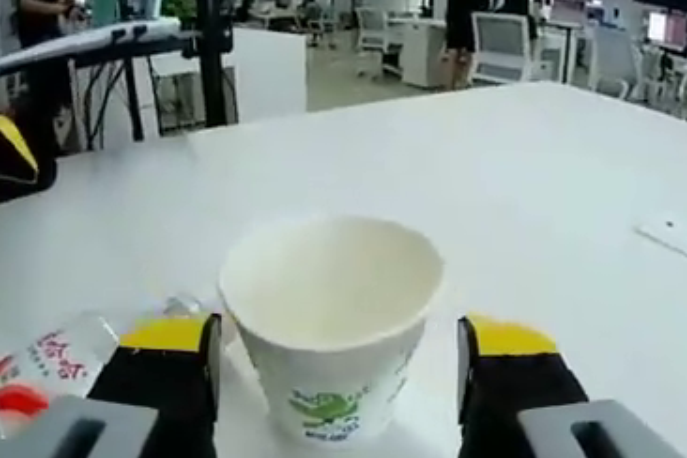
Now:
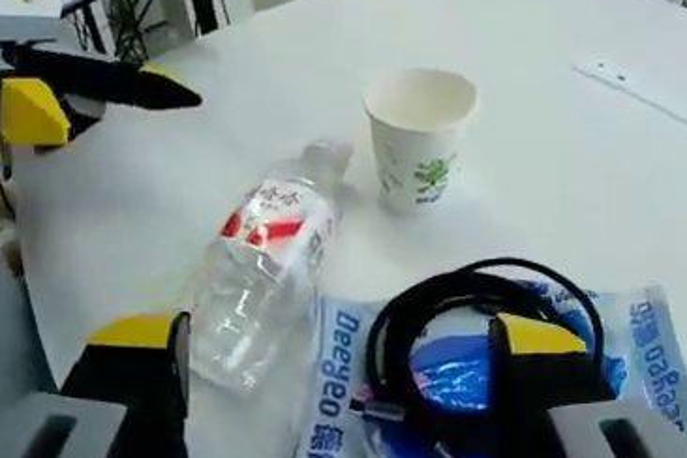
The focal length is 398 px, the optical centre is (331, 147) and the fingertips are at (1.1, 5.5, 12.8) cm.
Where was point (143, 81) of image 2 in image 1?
out of view
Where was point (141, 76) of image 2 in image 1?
out of view
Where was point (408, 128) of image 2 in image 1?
[274, 340]
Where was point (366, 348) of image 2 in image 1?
out of view
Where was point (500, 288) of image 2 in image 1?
out of view
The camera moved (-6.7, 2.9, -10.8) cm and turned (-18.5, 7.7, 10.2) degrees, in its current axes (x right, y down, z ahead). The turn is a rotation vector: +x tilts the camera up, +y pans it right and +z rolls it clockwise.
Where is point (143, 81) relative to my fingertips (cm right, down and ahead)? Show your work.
In image 1: out of view, so can't triangulate
Estimated depth ≈ 23.3 cm
Right of the camera ≈ -12.1 cm
Down from the camera ≈ -4.2 cm
Offset = (right, down, depth) - fingertips = (-12.1, -4.2, 23.3) - (1.1, 5.5, 12.8) = (-13.2, -9.7, 10.5) cm
Would closing now pinch that exact spot? no
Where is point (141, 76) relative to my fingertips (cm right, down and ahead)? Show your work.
In image 1: out of view, so can't triangulate
Estimated depth ≈ 23.3 cm
Right of the camera ≈ -12.3 cm
Down from the camera ≈ -4.6 cm
Offset = (right, down, depth) - fingertips = (-12.3, -4.6, 23.3) - (1.1, 5.5, 12.8) = (-13.4, -10.1, 10.5) cm
Would closing now pinch that exact spot? no
